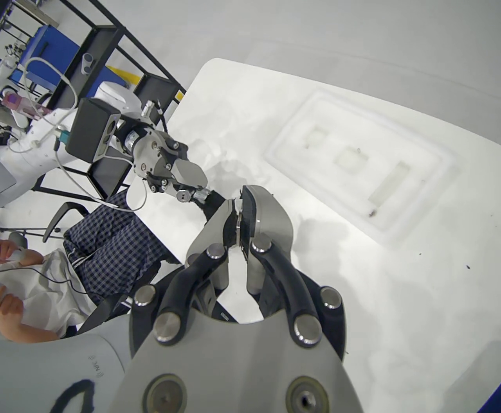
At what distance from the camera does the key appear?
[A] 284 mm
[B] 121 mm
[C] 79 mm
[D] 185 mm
B
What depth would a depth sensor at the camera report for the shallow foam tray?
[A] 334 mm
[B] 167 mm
A
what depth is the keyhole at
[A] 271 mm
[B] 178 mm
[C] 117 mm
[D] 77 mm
A
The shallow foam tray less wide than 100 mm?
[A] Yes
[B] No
B
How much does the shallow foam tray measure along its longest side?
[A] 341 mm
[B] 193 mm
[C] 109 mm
A
